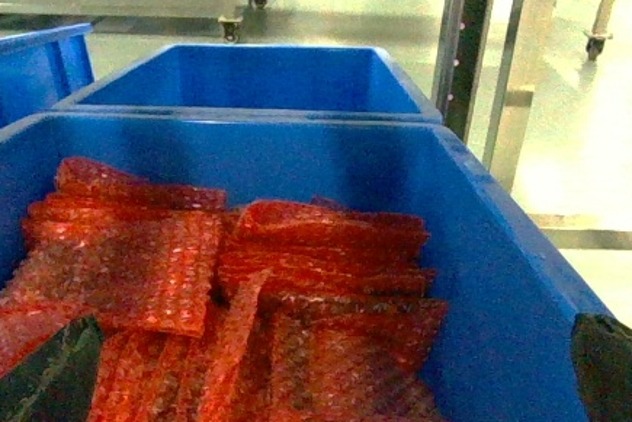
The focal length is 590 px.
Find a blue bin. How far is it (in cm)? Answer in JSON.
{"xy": [204, 80], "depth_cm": 94.6}
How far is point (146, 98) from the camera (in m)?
0.758
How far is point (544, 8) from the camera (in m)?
0.687
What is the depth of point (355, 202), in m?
0.506
